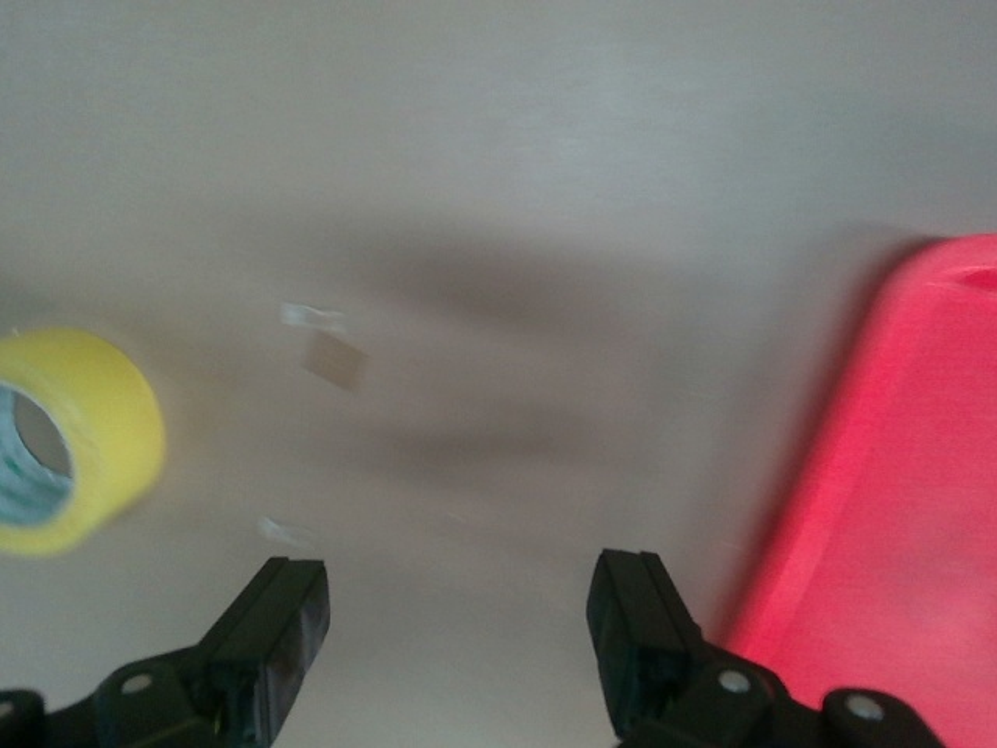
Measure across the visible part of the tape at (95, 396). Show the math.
Actual span: about 10.9 cm
Edges: (82, 331), (82, 539)
Span in the image = 539 - 331 = 208 px
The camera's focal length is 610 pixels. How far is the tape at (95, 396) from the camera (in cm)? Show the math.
Distance = focal length * actual span / span in the image = 610 * 10.9 / 208 = 32.0 cm
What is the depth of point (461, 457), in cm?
32.7
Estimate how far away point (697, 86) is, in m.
0.265
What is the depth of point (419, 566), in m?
0.350
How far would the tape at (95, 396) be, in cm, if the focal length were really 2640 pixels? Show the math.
Distance = focal length * actual span / span in the image = 2640 * 10.9 / 208 = 138.3 cm
